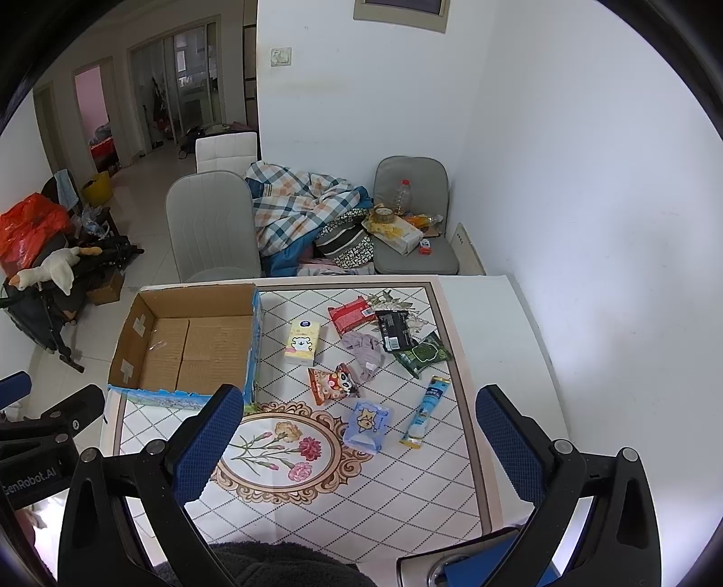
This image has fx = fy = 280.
What's the camera depth reading for the blue tube at (425,411)? No need to be exact. Answer in a sentence. -> In camera coordinates, the blue tube at (425,411) has a depth of 0.51 m.
how far away is the green packet at (423,355) from the camera in this shot
No need to be exact. Answer in a sentence. -> The depth of the green packet at (423,355) is 0.57 m.
Camera distance of the open empty cardboard box at (190,343)? No need to be exact. Answer in a sentence. -> The distance between the camera and the open empty cardboard box at (190,343) comes out to 0.56 m.
Give me the range from the camera to the red packet at (351,314). No need to be exact. Answer in a sentence. -> The red packet at (351,314) appears at a camera distance of 0.64 m.
Estimate how far the grey cloth at (364,352) lies from the yellow tissue pack at (302,341) in the physical scene. No need to be exact. Answer in a sentence. -> The real-world distance between the yellow tissue pack at (302,341) and the grey cloth at (364,352) is approximately 0.13 m.
